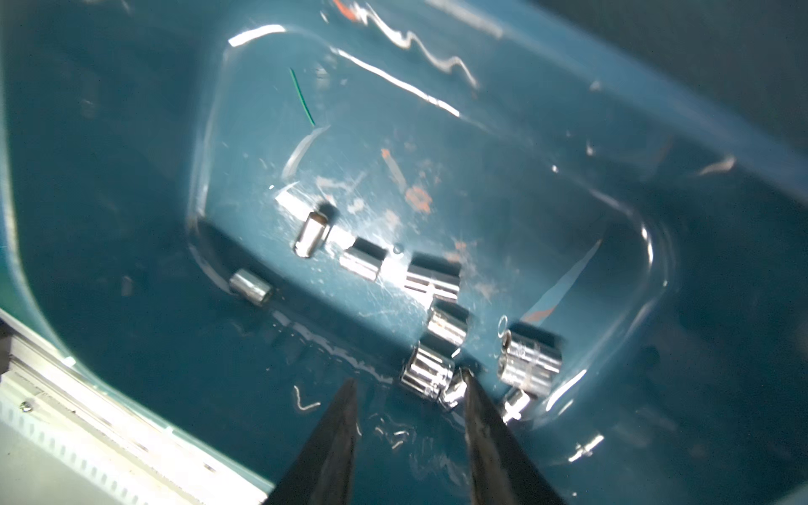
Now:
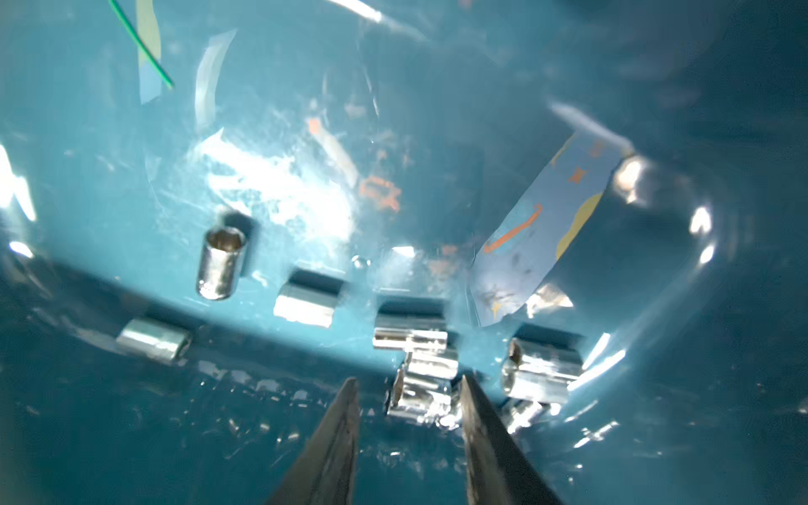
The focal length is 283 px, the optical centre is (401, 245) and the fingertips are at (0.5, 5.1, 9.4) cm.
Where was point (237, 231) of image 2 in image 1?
[324, 215]
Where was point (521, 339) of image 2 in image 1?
[513, 331]
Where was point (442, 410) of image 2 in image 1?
[444, 382]
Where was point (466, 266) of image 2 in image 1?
[471, 260]
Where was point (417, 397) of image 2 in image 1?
[425, 367]
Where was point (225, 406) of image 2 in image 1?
[285, 347]
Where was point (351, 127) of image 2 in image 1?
[406, 156]
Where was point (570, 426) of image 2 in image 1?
[554, 425]
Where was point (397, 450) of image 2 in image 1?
[402, 428]
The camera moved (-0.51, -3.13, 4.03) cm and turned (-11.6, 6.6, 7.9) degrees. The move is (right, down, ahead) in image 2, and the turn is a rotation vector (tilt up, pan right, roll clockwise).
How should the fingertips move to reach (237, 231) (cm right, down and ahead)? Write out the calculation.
Match in image 1: (324, 215)
Lens distortion: small
Corrected for the turn = (324, 215) rotated by (11.6, -6.6, -7.9) degrees = (276, 167)
Disparity in y = 167 − 231 = -64 px
Pixels from centre = 167 − 245 = -78 px
Depth = (focal length × move down − pixels from centre × move ahead) ÷ disparity = (283 × (-3.13) − (-78) × 4.03) ÷ (-64) = (-885.79 − (-314.34)) ÷ (-64) = -571.45 ÷ (-64) = 8.9 cm
Right of the camera = (x − centre x) × depth ÷ focal length = (237 − 401) × 8.9 ÷ 283 = -5.2 cm
Down from the camera = (y − centre y) × depth ÷ focal length = (231 − 245) × 8.9 ÷ 283 = -0.4 cm
Offset = (right, down, depth) − fingertips = (-5.2, -0.4, 8.9) − (0.5, 5.1, 9.4) = (-5.7, -5.5, -0.5) cm
Between the fingers? no
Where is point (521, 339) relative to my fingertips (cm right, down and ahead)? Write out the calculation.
Match in image 1: (513, 331)
Lens distortion: small
Corrected for the turn = (513, 331) rotated by (11.6, -6.6, -7.9) degrees = (480, 257)
Disparity in y = 257 − 339 = -82 px
Pixels from centre = 257 − 245 = 12 px
Depth = (focal length × move down − pixels from centre × move ahead) ÷ disparity = (283 × (-3.13) − 12 × 4.03) ÷ (-82) = (-885.79 − 48.36) ÷ (-82) = -934.15 ÷ (-82) = 11.4 cm
Right of the camera ≈ 4.8 cm
Down from the camera ≈ 3.5 cm
Offset = (right, down, depth) − fingertips = (4.8, 3.5, 11.4) − (0.5, 5.1, 9.4) = (4.3, -1.6, 2.0) cm
Between the fingers? no
